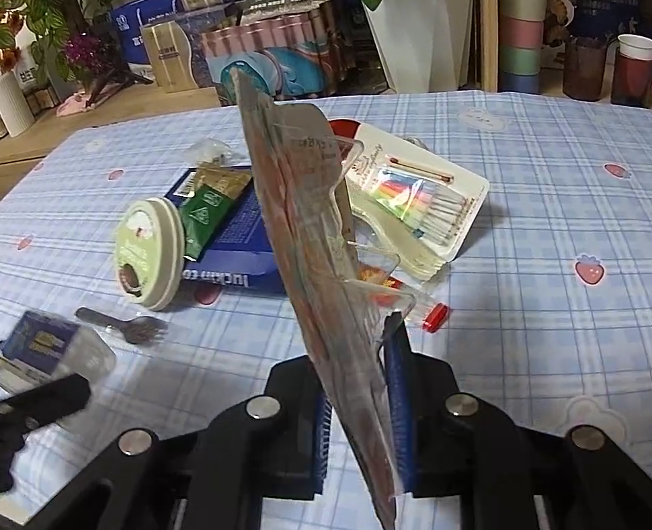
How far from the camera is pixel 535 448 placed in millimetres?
70

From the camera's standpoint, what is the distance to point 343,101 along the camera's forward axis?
53.9 centimetres

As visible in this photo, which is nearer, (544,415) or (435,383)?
(435,383)

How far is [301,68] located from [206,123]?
6.37 inches

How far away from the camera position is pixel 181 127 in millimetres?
580

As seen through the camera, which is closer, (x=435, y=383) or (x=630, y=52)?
(x=435, y=383)

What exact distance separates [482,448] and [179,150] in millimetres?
543

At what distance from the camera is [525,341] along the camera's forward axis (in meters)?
0.240

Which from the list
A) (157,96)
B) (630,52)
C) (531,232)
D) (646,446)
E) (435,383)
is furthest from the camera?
(157,96)

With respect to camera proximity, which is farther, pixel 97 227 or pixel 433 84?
pixel 433 84

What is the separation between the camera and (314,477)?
6.9 cm

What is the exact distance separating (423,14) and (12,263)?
618 millimetres

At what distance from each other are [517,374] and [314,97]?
0.493 meters

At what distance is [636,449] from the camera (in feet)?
0.555

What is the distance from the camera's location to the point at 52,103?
1061 millimetres

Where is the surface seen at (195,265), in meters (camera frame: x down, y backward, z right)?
(0.002, -0.290, -0.094)

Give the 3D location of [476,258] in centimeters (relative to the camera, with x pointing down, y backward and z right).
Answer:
(-0.4, -29.9, 11.3)

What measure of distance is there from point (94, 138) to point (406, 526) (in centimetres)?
74.6

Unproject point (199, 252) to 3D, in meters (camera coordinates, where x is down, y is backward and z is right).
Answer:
(-0.008, -0.290, -0.092)

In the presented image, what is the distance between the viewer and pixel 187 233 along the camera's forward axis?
0.293 meters

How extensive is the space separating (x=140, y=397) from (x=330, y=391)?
22.3cm

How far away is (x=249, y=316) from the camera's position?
0.297m

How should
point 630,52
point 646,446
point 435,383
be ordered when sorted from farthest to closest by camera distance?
point 630,52
point 646,446
point 435,383
